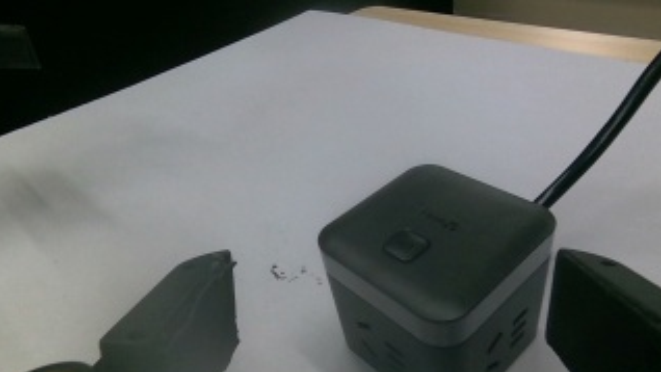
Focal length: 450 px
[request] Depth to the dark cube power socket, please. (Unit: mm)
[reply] About 126 mm from the camera.
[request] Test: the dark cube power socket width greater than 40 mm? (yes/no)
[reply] yes
